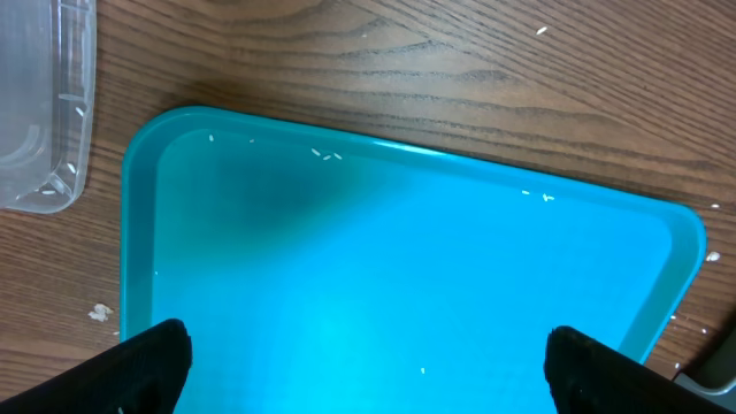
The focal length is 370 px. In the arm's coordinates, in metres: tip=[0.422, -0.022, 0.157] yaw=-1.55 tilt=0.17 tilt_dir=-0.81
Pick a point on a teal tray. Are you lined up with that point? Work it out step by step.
Teal tray: at (369, 265)
Spot straight below the gripper: (337, 177)
Offset right in the picture: about 0.022 m
Offset up in the picture: about -0.066 m
Picture right, in the arm's axes = (cos(yaw), sin(yaw)) = (cos(-1.55), sin(-1.55)) = (0.021, -1.000)
Picture up, in the arm's axes = (-sin(yaw), cos(yaw)) = (1.000, 0.021)
Move = offset right * picture right + offset up * picture up = 0.022 * (0.021, -1.000) + (-0.066) * (1.000, 0.021) = (-0.066, -0.023) m
New position = tip + move = (0.422, -0.022) + (-0.066, -0.023) = (0.356, -0.045) m
Distance to move = sqrt((-0.066)^2 + (-0.023)^2) = 0.070 m
Lined up (within 0.02 m)? 0.070 >= 0.02, so no
